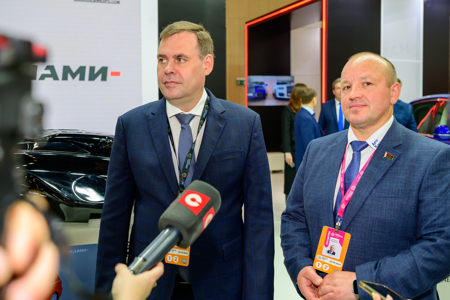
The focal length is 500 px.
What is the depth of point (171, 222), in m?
0.942
